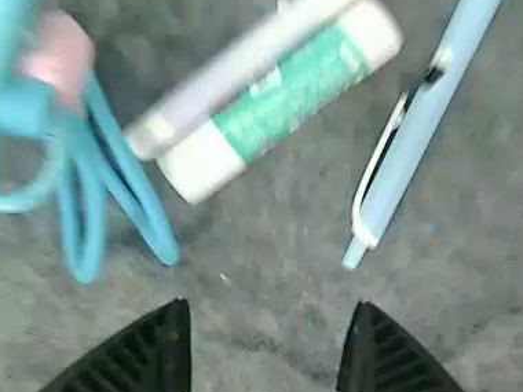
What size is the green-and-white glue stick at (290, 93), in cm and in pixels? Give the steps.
Actual span ≈ 8.4 cm
Edges: (172, 183), (390, 18)
Span in pixels = √((390 - 172)² + (183 - 18)²) = 273 px
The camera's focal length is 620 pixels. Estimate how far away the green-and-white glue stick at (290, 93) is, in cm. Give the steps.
Distance from the camera = focal length × actual span / span in pixels = 620 × 8.4 / 273 = 19.1 cm
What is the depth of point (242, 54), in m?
0.194
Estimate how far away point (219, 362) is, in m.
0.218
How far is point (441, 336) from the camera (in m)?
0.216
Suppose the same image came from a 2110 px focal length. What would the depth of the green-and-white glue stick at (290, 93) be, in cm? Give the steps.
Distance from the camera = focal length × actual span / span in pixels = 2110 × 8.4 / 273 = 64.9 cm
